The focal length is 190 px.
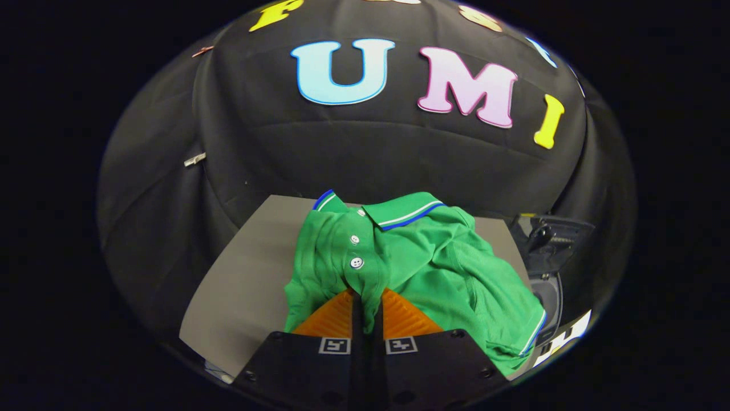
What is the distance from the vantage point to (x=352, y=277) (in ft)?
0.433

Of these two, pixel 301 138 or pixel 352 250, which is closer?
pixel 352 250

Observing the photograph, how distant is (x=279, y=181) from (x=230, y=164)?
26.0 cm

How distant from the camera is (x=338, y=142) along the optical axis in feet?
1.969

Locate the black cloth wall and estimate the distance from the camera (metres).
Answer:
[353, 154], 0.635 metres

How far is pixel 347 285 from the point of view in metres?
0.134

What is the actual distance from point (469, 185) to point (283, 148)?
75.8 centimetres

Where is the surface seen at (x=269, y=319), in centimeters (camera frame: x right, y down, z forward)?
(-9.5, 11.7, 13.1)

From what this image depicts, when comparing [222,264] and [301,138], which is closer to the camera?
[222,264]

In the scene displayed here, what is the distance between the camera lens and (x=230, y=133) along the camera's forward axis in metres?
0.530

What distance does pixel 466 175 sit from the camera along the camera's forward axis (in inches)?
26.22

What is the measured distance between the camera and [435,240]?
0.154 metres

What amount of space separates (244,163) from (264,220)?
621mm

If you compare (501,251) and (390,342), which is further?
(501,251)

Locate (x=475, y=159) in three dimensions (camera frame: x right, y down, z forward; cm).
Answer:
(40.8, -23.6, 61.0)

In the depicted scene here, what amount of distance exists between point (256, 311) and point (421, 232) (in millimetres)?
182

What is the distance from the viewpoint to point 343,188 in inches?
29.26

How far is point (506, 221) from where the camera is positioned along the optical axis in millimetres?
823
